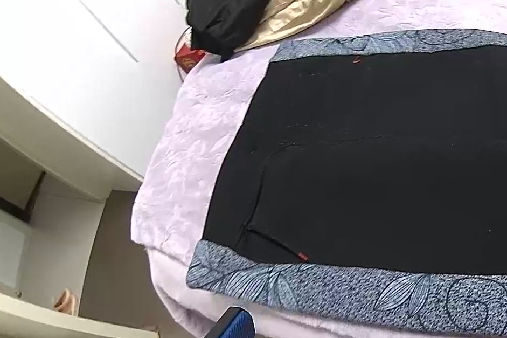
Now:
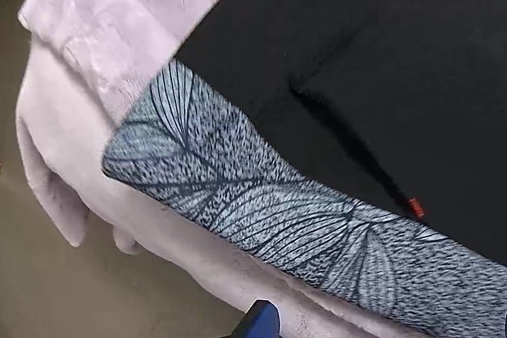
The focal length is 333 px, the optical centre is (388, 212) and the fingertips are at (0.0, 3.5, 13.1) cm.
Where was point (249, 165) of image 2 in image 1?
[233, 267]
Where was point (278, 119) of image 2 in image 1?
[243, 244]
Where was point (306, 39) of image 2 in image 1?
[244, 205]
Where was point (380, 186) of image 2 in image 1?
[287, 253]
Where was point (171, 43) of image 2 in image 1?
[200, 231]
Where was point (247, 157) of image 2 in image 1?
[233, 264]
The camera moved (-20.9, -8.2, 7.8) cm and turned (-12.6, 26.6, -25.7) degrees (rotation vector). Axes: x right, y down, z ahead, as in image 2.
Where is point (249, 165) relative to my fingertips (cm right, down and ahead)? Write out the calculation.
Same point in image 1: (233, 267)
Lens distortion: too large to triangulate
Estimated depth ≈ 11.9 cm
Right of the camera ≈ -5.3 cm
Down from the camera ≈ -1.8 cm
From the fingertips = (right, down, depth) - fingertips = (-5.3, -1.8, 11.9) - (0.0, 3.5, 13.1) = (-5.3, -5.3, -1.2) cm
Between the fingers? no
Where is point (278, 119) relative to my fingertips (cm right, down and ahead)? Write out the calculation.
Same point in image 1: (243, 244)
Lens distortion: too large to triangulate
Estimated depth ≈ 13.2 cm
Right of the camera ≈ -4.6 cm
Down from the camera ≈ -4.0 cm
From the fingertips = (right, down, depth) - fingertips = (-4.6, -4.0, 13.2) - (0.0, 3.5, 13.1) = (-4.6, -7.5, 0.1) cm
Between the fingers? no
